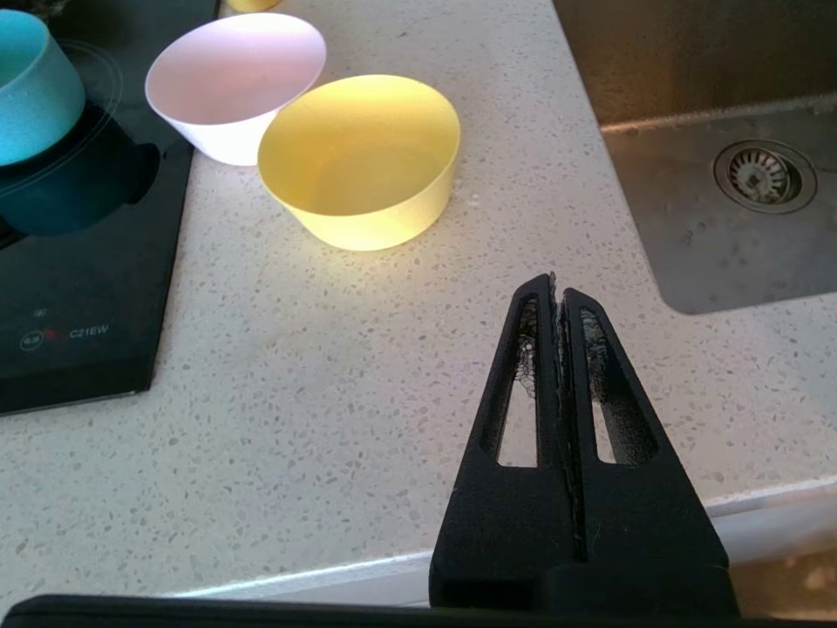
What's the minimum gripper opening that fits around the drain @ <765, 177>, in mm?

114 millimeters

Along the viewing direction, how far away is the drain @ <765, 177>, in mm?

655 millimeters

